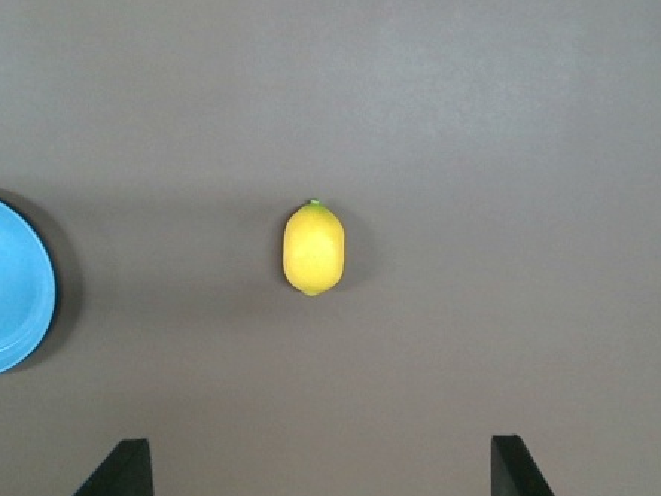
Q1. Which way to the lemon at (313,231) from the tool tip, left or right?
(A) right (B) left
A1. (B)

